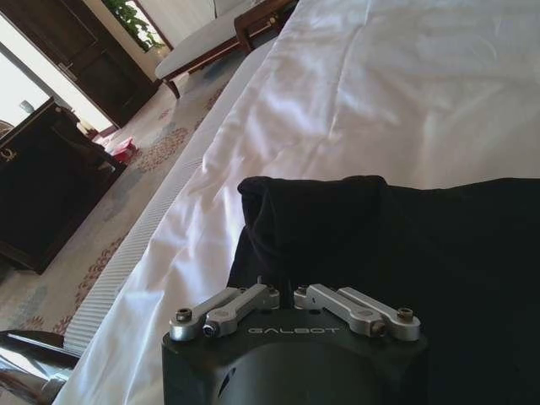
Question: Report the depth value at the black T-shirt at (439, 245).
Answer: 21.1 centimetres.

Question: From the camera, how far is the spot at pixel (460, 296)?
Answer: 18.5 centimetres.

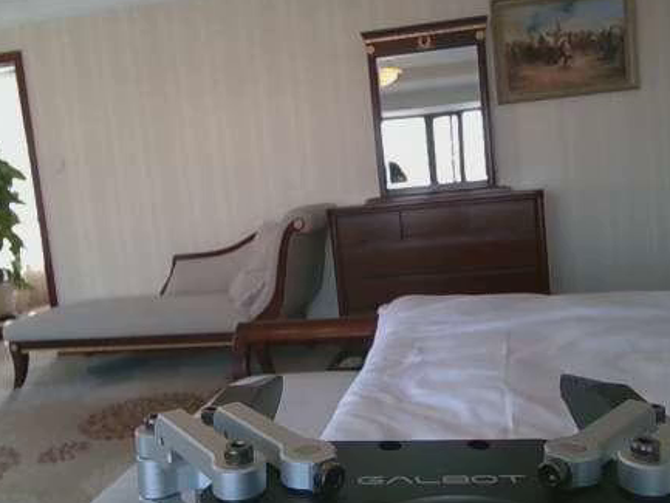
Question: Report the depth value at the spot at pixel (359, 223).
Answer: 333.4 centimetres.

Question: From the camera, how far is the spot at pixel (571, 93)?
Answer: 341.6 centimetres.

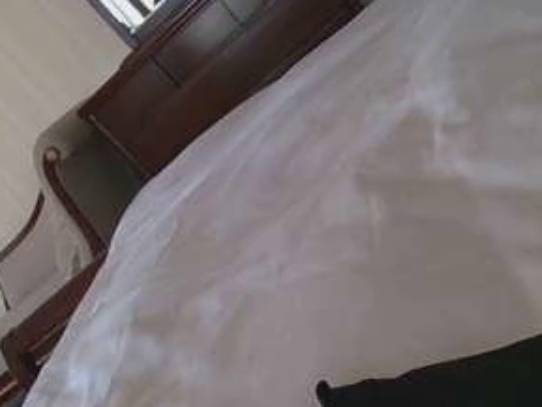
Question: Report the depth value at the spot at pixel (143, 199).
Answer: 147.6 centimetres.

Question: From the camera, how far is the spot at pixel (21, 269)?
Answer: 382.1 centimetres.

